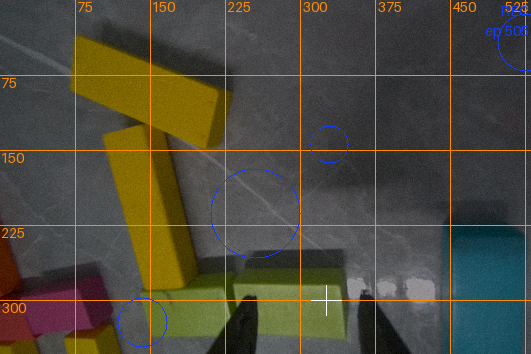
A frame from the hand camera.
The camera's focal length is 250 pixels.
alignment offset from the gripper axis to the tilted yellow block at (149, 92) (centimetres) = 8.1 left, 6.2 up
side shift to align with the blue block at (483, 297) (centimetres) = 8.2 right
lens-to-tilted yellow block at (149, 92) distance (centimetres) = 13.4
